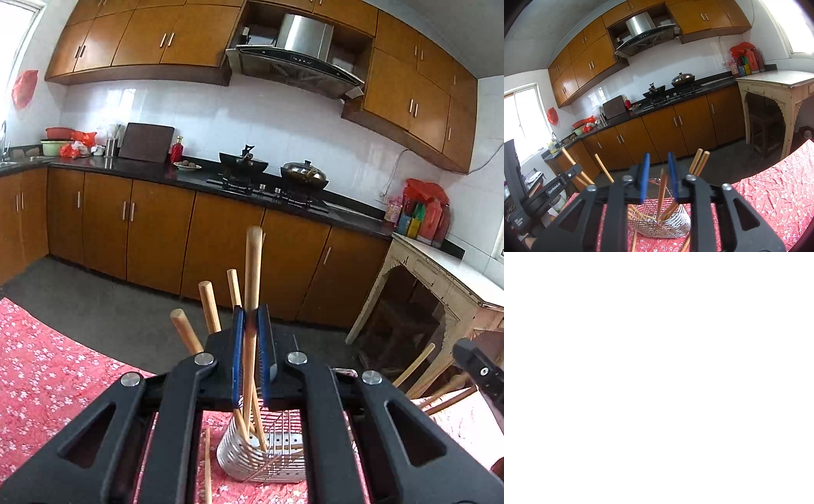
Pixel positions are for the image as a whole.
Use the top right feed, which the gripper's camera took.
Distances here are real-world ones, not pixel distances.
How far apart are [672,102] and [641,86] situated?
2.506ft

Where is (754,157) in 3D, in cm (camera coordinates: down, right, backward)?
(32.6, 100.0, -91.5)

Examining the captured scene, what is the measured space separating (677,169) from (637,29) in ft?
5.595

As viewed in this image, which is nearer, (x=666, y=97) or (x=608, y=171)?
(x=666, y=97)

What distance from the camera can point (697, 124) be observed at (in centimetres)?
125.8

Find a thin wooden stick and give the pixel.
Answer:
(662,190)

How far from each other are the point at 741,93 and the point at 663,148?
110.4 centimetres

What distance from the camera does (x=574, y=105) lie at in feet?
6.787

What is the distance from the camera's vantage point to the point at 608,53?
1.264 metres

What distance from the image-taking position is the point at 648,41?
4.093 ft

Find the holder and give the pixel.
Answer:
(659, 226)

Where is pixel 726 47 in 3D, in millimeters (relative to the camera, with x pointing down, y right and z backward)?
(-1213, 1040, -1299)

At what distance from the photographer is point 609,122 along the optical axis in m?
1.558

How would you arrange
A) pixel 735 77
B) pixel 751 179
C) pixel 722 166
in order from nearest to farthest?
pixel 751 179 < pixel 722 166 < pixel 735 77

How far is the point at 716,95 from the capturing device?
43.61 inches

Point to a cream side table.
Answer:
[775, 83]

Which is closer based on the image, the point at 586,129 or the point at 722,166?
the point at 722,166

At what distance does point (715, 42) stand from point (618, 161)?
90.68 inches

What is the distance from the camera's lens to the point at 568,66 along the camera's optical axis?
1.383 metres

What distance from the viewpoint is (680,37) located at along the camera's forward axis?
1.311 m
